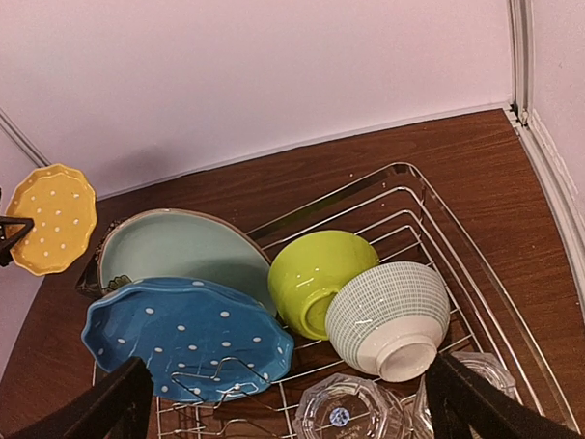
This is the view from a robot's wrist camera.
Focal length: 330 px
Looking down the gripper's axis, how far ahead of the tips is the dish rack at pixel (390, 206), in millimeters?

321 millimeters

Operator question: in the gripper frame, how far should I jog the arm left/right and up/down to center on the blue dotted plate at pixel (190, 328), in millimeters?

84 millimeters to the left, 116 millimeters down

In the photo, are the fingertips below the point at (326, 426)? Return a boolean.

False

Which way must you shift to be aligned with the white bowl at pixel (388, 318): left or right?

Right

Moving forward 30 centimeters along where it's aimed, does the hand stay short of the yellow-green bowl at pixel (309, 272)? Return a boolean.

False

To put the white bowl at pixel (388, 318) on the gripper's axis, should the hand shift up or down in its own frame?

Down

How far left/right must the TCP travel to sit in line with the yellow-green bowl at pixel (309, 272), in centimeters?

1.8 centimeters to the right

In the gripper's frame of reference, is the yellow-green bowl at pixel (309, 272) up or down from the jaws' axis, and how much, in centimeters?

7.2 centimeters down

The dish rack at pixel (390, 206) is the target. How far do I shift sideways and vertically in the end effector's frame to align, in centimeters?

13.7 centimeters to the right, 8.3 centimeters down

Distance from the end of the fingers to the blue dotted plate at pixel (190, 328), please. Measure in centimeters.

19.7 centimeters

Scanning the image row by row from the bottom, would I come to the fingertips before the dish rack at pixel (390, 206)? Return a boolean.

True

